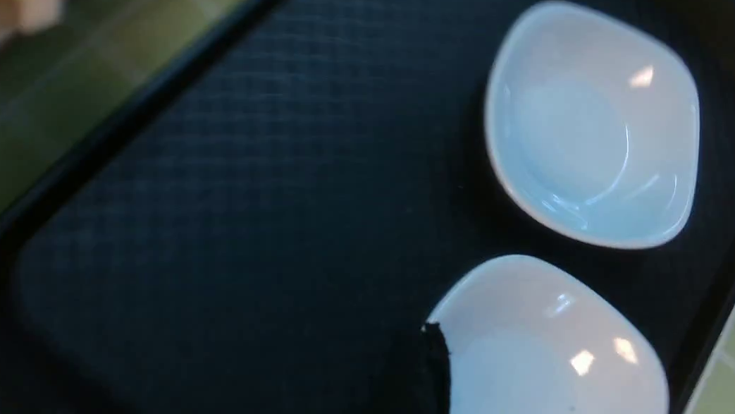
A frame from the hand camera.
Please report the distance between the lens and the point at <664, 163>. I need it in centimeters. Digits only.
33.1
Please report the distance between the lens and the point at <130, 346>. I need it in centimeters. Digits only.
25.3
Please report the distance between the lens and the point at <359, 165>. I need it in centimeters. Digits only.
30.0
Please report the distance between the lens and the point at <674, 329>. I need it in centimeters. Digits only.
32.8
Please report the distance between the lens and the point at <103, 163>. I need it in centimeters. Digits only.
26.8
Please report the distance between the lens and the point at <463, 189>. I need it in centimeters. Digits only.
31.2
